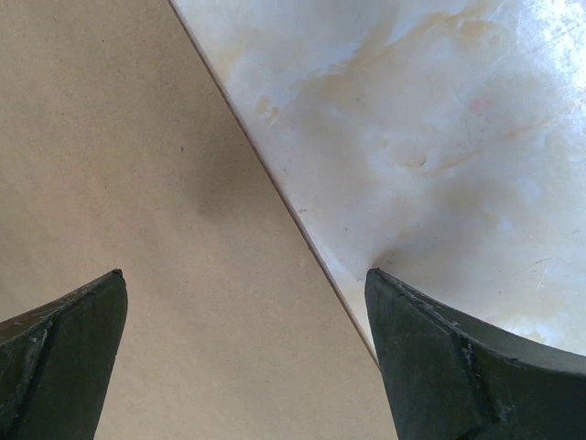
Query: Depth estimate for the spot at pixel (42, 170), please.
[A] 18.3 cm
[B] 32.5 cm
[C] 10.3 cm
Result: A
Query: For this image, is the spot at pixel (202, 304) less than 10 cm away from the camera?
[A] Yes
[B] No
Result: B
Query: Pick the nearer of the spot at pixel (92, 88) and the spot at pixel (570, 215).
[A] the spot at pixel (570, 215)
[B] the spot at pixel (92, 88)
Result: A
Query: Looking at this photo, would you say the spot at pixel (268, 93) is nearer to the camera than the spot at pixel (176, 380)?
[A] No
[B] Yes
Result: B
